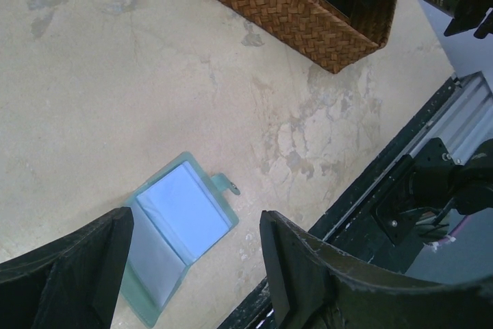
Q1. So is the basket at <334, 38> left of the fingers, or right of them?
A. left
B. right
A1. B

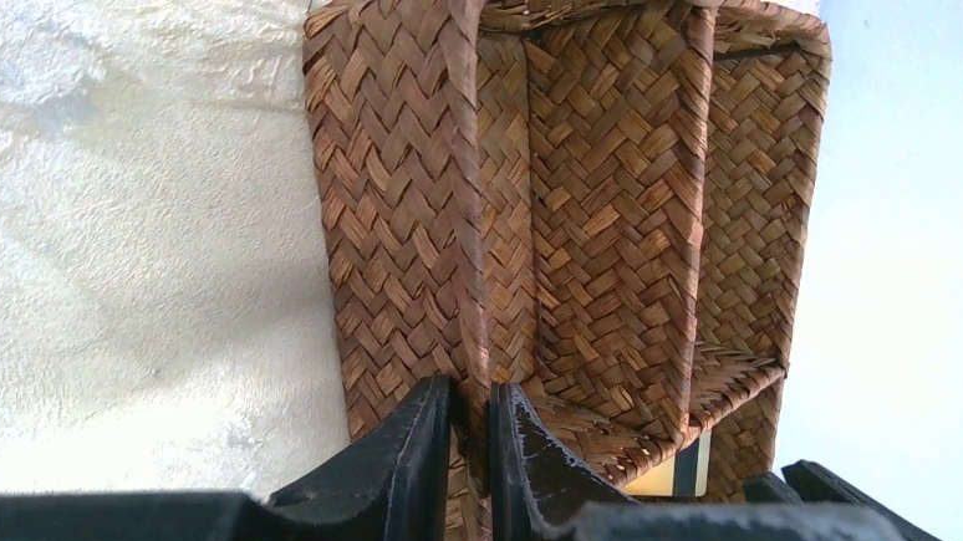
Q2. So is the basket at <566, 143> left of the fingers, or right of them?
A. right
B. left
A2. A

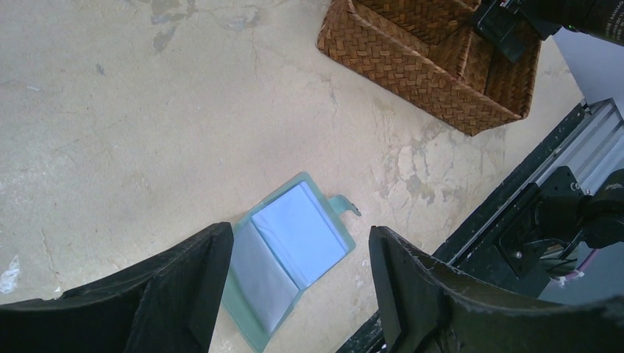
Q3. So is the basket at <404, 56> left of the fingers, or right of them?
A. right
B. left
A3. A

